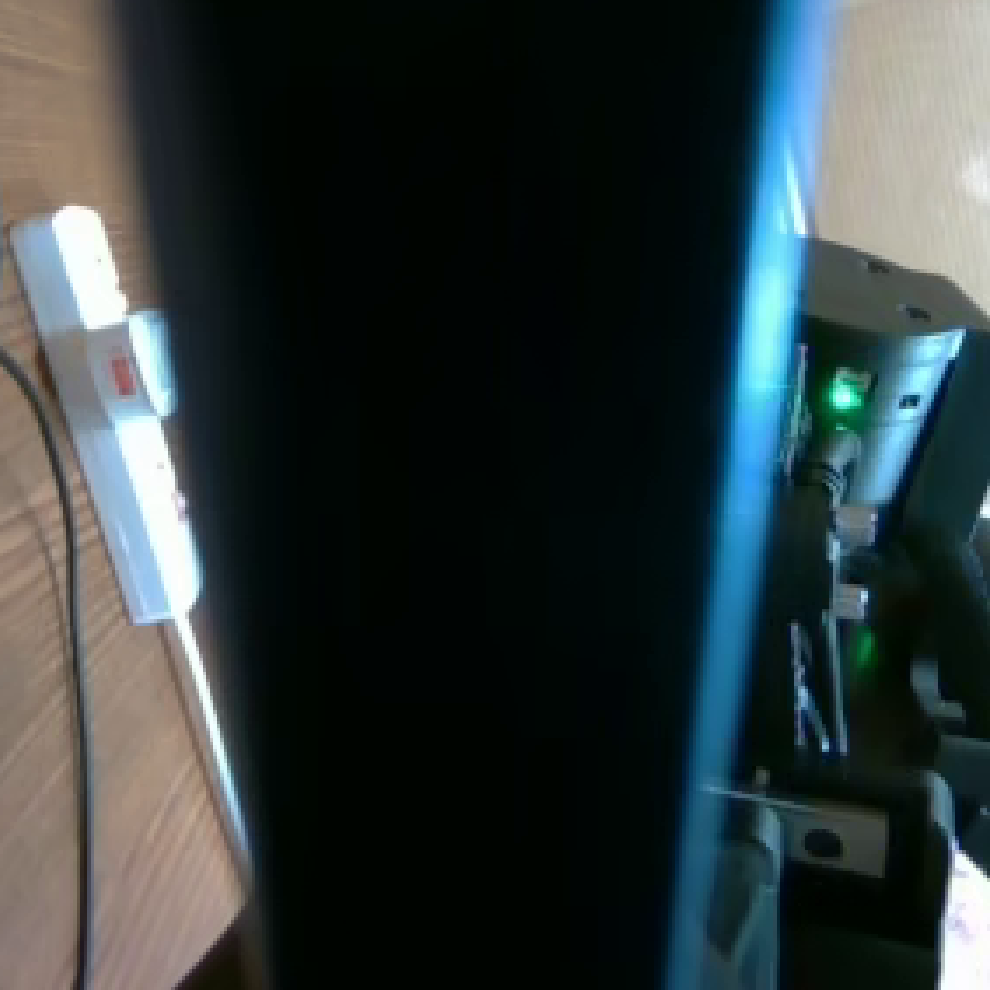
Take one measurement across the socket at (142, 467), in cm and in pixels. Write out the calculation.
Real span ~ 20.8 cm
Endpoints: (65, 207), (186, 613)
Span in the image = sqrt((186 - 65)**2 + (613 - 207)**2) = 424 px
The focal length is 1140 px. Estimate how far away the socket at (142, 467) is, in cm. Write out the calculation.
Depth = focal length * real span / span in the image = 1140 * 20.8 / 424 = 55.9 cm
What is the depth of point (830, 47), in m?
0.894
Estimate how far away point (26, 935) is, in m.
0.410
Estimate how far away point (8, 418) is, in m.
0.487
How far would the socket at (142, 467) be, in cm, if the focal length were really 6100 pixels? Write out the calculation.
Depth = focal length * real span / span in the image = 6100 * 20.8 / 424 = 299.2 cm
